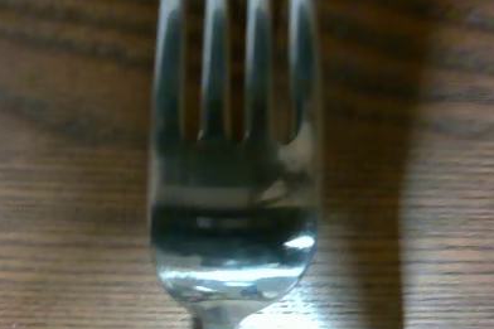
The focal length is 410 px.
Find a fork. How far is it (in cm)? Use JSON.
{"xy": [235, 189], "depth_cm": 6.3}
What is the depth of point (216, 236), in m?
0.064
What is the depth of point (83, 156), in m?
0.075
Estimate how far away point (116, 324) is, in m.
0.093
